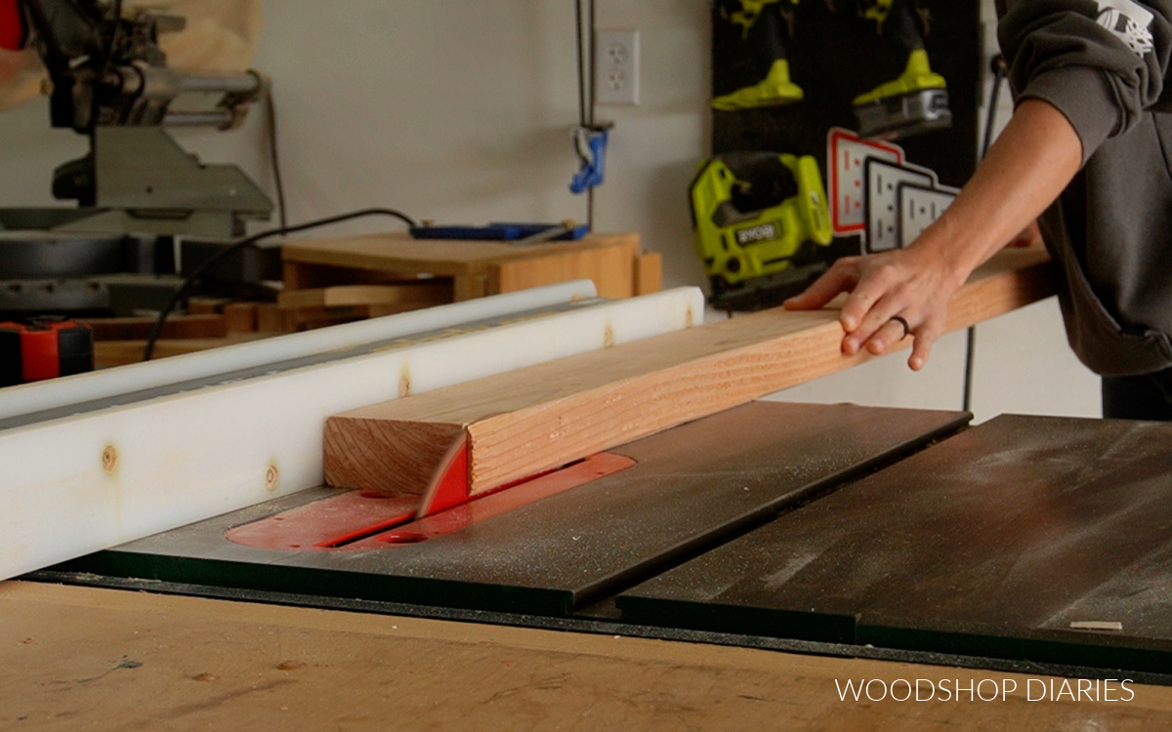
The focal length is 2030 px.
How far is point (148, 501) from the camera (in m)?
1.569
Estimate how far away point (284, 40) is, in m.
3.389
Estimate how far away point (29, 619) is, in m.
1.486
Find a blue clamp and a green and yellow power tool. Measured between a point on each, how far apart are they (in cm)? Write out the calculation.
Blue clamp: at (590, 156), depth ≈ 306.1 cm
Green and yellow power tool: at (760, 226), depth ≈ 297.9 cm
Difference in the image plane ≈ 27.3 cm
Depth difference = 306.1 − 297.9 = 8.2 cm
Straight-line distance = √(difference in the image plane² + depth difference²) = √(27.3² + 8.2²) = 28.5 cm
